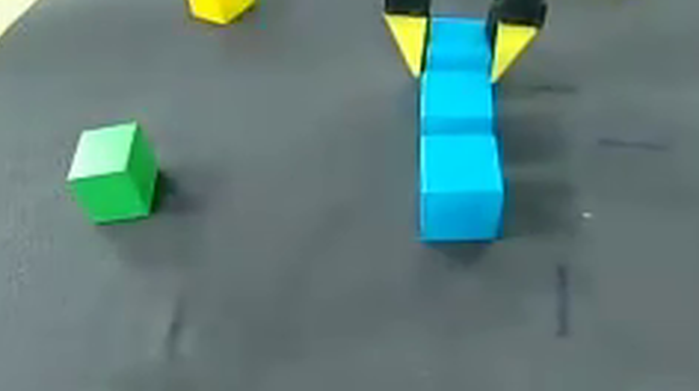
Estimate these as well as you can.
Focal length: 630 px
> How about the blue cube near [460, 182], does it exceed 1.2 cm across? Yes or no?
yes
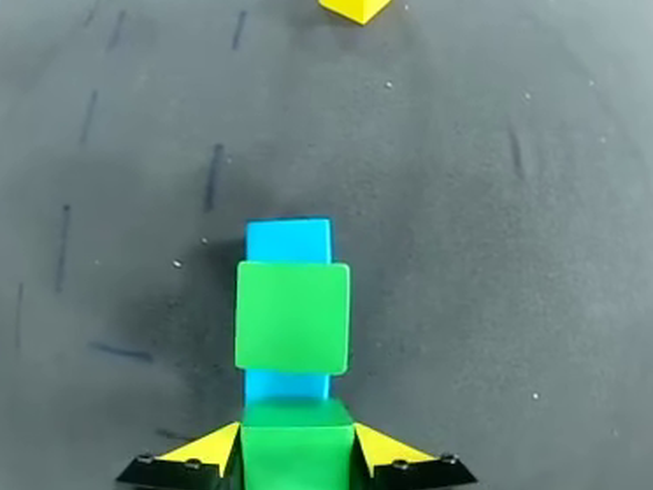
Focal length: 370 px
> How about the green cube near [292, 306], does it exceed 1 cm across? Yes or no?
yes
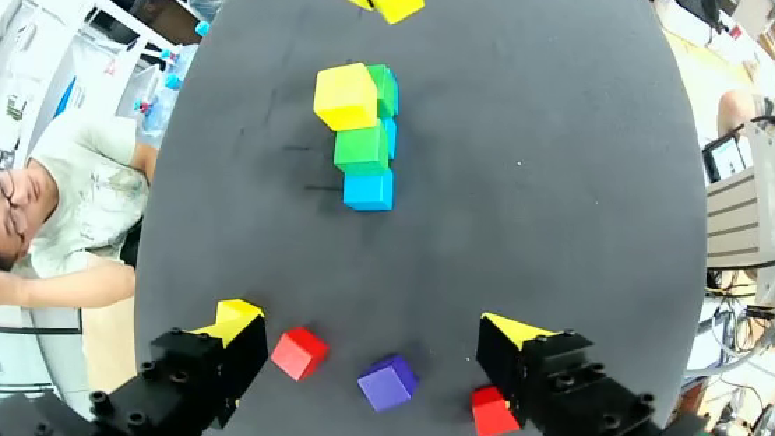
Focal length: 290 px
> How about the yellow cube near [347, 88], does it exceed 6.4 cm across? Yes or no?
no
